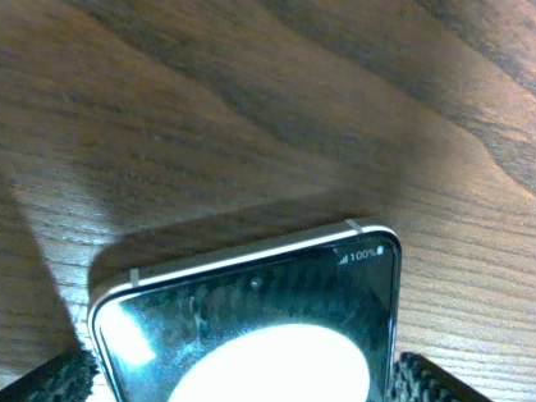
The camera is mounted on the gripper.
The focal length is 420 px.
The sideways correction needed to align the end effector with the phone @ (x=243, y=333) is 0.2 centimetres right.
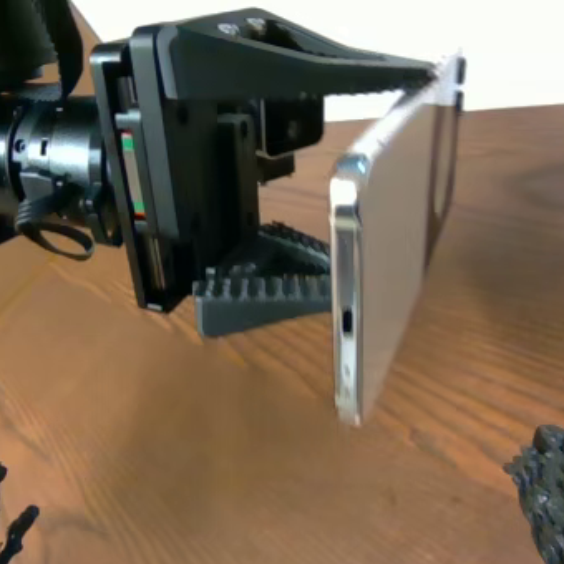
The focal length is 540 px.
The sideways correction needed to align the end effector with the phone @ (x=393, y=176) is 3.5 centimetres right.
